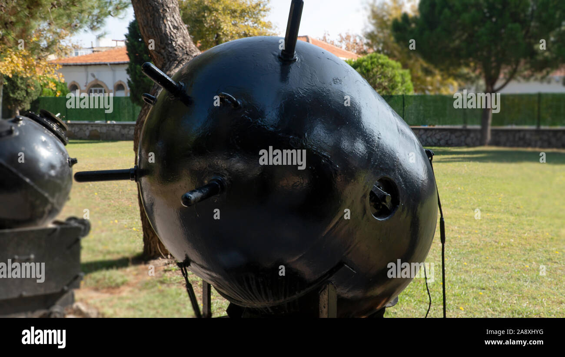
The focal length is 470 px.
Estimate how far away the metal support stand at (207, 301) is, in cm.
294.1
